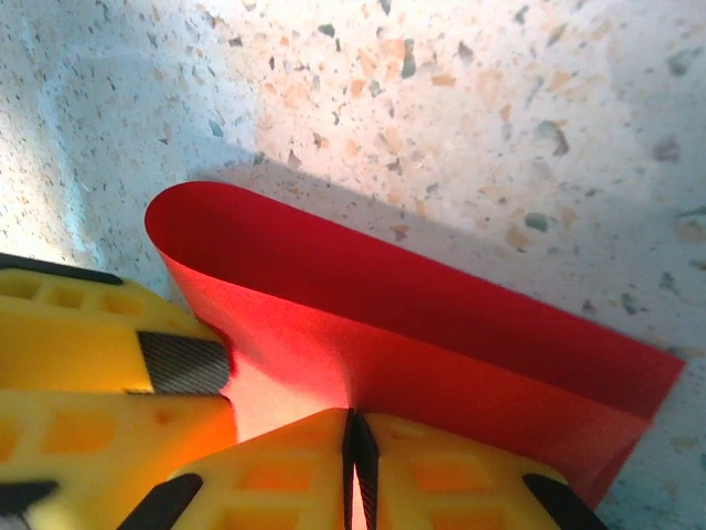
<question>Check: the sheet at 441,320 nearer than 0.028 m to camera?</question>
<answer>No</answer>
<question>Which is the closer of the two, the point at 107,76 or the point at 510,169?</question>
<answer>The point at 510,169</answer>
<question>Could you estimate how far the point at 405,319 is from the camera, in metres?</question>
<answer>Approximately 0.072 m</answer>
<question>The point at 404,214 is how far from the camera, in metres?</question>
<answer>Approximately 0.067 m</answer>
